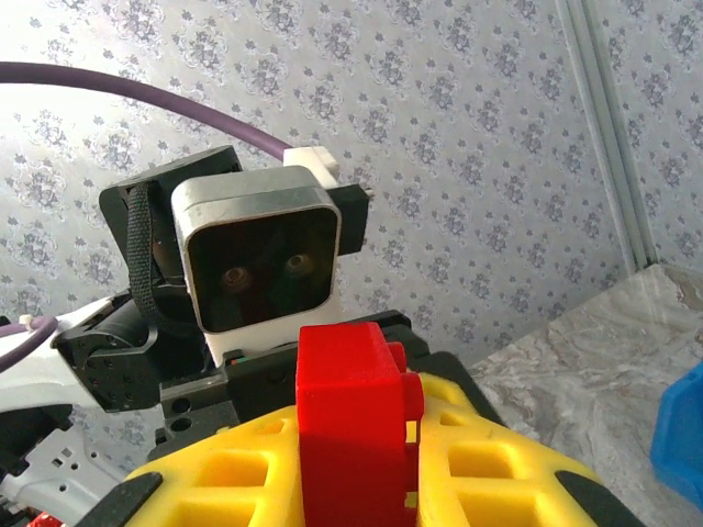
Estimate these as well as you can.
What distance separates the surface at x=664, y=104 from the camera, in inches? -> Estimated at 24.2 inches.
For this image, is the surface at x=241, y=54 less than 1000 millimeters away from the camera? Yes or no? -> yes
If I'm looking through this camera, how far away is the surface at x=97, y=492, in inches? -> 15.4 inches, roughly.
